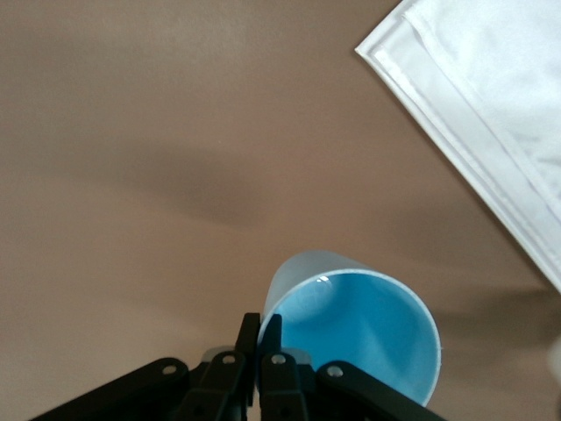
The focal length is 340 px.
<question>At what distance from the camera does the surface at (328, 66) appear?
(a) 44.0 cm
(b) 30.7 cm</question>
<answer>(b) 30.7 cm</answer>
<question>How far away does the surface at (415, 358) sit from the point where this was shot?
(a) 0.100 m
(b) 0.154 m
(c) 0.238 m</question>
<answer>(b) 0.154 m</answer>
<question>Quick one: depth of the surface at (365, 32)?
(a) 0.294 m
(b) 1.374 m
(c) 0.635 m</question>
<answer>(a) 0.294 m</answer>
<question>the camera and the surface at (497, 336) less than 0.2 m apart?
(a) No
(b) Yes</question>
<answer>(a) No</answer>
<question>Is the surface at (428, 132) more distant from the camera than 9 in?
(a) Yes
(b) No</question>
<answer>(a) Yes</answer>
